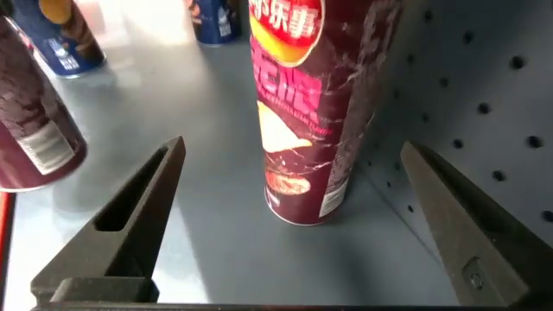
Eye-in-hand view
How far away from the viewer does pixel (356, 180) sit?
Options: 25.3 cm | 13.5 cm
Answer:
25.3 cm
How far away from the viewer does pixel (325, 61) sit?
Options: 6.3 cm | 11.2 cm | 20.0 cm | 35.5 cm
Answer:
11.2 cm
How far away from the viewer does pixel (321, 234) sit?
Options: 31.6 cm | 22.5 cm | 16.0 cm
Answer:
22.5 cm
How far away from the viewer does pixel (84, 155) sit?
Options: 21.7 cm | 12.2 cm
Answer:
21.7 cm
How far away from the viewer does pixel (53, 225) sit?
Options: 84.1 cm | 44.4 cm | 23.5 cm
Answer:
23.5 cm
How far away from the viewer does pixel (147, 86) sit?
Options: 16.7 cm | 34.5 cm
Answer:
34.5 cm
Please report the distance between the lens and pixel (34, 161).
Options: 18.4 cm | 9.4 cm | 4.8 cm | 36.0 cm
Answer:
18.4 cm
